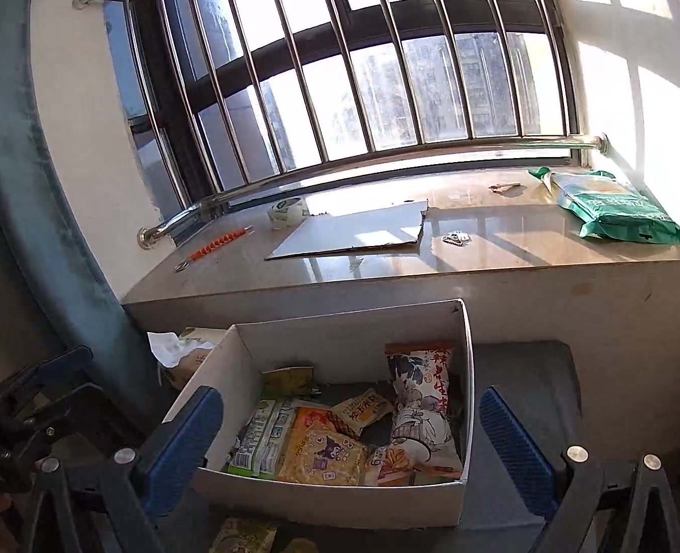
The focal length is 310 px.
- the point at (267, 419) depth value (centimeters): 36.6
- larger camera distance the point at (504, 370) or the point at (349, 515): point at (504, 370)
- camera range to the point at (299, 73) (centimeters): 65.6
